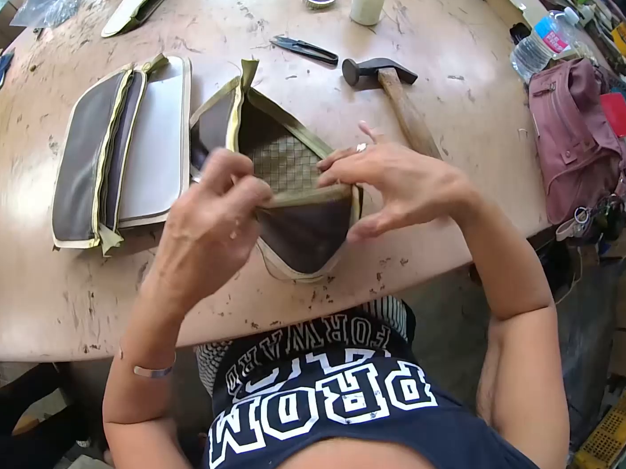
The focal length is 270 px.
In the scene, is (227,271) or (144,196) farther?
(144,196)

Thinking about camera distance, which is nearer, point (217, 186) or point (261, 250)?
point (217, 186)

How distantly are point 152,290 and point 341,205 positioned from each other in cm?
16.8

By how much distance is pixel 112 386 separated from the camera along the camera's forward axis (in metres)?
0.171

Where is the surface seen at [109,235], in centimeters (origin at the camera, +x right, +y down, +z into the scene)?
(-20.3, 0.0, 21.8)

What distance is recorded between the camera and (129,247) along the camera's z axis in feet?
0.882

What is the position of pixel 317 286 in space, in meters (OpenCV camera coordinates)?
(0.005, 0.053, 0.278)

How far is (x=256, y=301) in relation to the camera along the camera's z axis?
10.70 inches

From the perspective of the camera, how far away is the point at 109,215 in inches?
8.87

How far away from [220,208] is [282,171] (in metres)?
0.135

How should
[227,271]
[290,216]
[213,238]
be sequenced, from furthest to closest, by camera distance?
[290,216], [227,271], [213,238]

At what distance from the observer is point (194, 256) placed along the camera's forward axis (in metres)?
0.163

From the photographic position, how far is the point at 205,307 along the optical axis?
0.267 meters

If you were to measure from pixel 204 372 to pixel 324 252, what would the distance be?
0.319 metres

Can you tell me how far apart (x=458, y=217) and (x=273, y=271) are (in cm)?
18.4

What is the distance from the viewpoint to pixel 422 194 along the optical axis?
18.6 centimetres

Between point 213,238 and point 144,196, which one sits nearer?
point 213,238

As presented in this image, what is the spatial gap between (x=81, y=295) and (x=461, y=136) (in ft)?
1.795

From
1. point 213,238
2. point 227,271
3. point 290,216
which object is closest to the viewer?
point 213,238

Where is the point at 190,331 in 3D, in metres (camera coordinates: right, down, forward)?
(-0.133, 0.107, 0.263)

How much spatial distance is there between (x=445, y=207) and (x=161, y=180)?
275 mm

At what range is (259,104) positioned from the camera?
0.244 m

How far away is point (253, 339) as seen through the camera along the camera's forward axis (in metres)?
0.353
